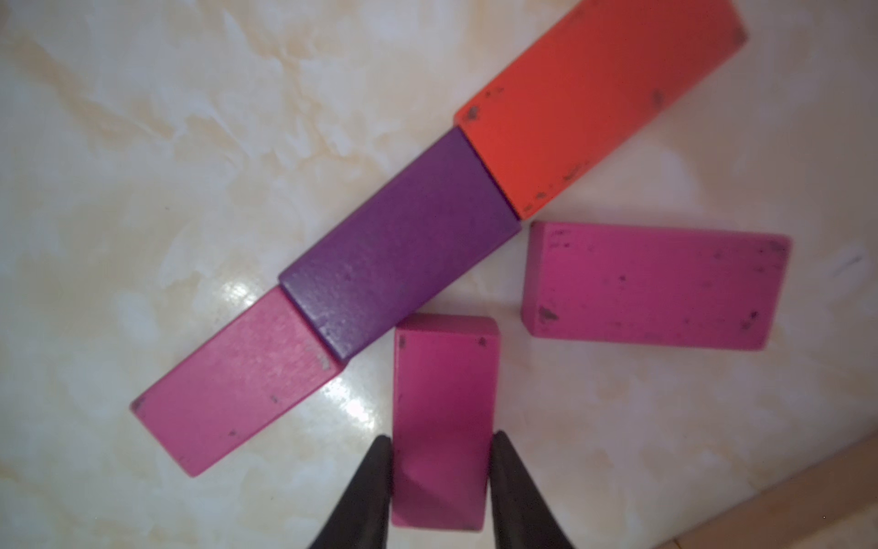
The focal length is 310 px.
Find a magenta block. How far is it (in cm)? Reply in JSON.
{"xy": [626, 284], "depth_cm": 7.9}
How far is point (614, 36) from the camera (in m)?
0.068
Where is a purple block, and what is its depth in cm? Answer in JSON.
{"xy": [437, 218], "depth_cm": 7.8}
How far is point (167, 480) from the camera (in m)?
0.113
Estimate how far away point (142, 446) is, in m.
0.110
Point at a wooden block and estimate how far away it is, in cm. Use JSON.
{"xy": [626, 54], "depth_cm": 6.9}
